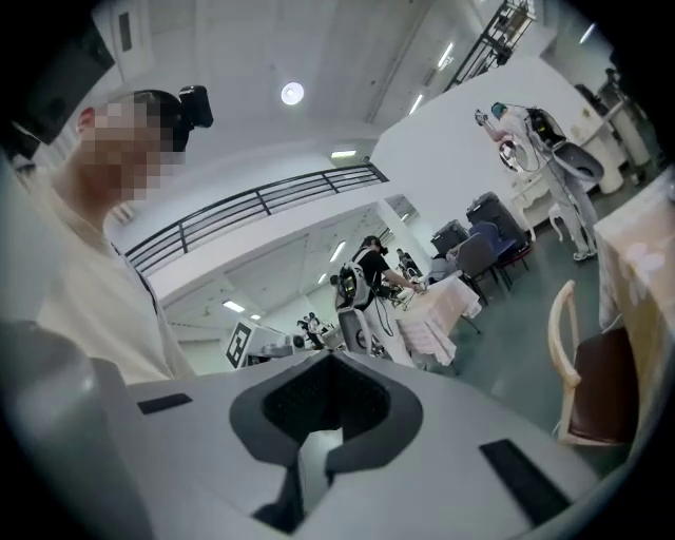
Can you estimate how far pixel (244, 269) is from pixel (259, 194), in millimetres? 1460 millimetres
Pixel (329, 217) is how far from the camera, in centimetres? 276.1 centimetres
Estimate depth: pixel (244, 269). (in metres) 2.862 metres
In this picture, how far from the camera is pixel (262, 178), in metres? 2.895 metres
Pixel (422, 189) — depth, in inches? 118.3 inches
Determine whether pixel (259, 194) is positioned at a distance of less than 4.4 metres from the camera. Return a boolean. True
